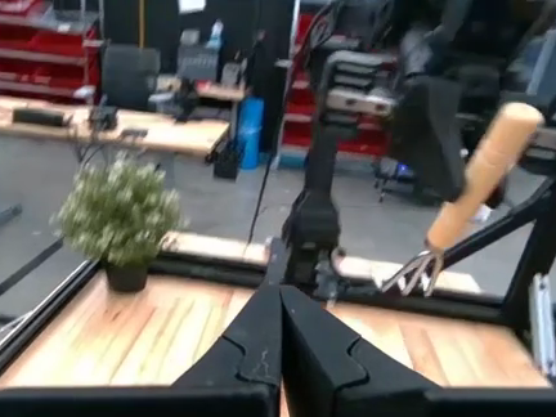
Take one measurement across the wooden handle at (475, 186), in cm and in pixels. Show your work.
True size ~ 9.1 cm
Edge pixels: (437, 248), (527, 106)
Size in pixels = sqrt((527 - 437)**2 + (248 - 106)**2) = 168 px
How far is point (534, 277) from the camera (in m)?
0.660
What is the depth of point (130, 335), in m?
0.603
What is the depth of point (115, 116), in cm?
218.0
